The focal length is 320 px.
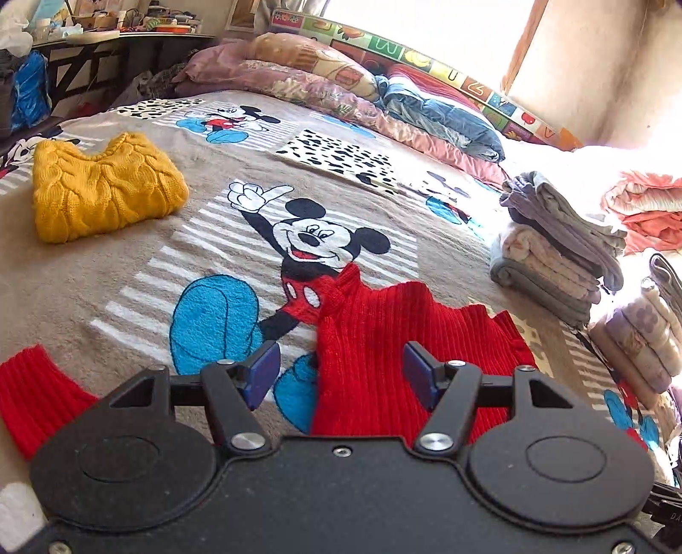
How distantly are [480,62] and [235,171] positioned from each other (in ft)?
5.018

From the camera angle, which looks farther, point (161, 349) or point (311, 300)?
point (311, 300)

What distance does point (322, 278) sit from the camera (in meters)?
0.338

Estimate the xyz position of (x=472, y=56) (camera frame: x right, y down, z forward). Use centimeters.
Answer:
(67.8, -113.6, 126.7)

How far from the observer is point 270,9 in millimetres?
1136

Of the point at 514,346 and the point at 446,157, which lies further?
the point at 446,157

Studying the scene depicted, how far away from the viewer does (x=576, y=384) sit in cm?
35.4

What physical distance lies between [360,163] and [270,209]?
0.380m

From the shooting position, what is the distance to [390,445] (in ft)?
0.199

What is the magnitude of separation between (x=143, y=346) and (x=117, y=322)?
0.035 metres

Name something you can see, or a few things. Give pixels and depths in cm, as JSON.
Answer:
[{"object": "cartoon-print blanket", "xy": [128, 290], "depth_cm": 23.5}, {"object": "folded yellow knit sweater", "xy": [102, 188], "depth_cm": 26.2}]

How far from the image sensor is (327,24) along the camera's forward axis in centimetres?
120.2

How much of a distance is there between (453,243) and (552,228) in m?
0.180

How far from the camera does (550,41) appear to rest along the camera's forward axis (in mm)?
1104

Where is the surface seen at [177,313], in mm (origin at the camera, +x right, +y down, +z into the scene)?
(-139, 32, 240)

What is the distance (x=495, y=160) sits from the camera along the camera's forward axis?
3.740 ft

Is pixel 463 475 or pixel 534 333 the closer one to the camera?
pixel 463 475

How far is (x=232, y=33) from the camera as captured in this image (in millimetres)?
1253
